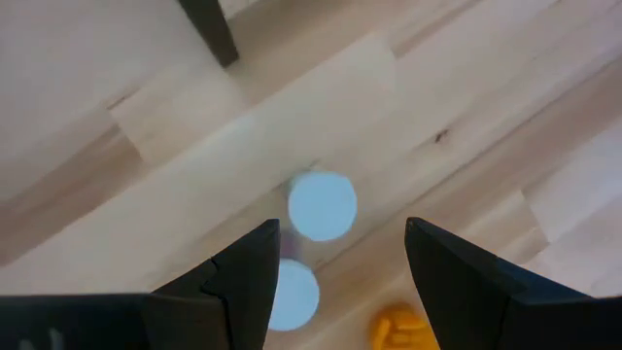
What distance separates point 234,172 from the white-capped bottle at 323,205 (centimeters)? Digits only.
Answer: 7.4
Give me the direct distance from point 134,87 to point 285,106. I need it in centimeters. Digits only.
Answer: 7.8
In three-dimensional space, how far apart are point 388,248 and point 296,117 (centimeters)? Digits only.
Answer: 9.3
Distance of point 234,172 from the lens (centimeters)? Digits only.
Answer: 17.1
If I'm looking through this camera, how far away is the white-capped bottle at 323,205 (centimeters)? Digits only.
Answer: 11.5
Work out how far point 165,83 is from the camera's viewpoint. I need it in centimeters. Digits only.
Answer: 16.2
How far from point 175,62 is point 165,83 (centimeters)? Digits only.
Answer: 1.2
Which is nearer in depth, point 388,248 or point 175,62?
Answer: point 175,62
